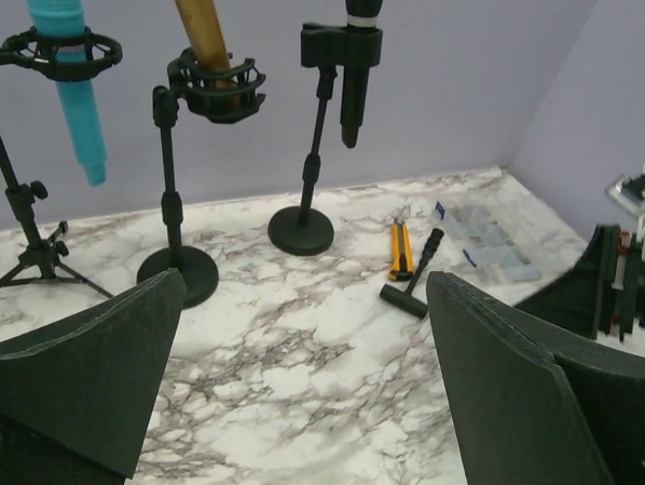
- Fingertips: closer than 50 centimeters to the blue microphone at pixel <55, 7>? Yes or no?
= Yes
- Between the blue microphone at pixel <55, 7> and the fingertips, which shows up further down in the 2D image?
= The fingertips
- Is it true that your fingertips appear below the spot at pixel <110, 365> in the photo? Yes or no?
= No
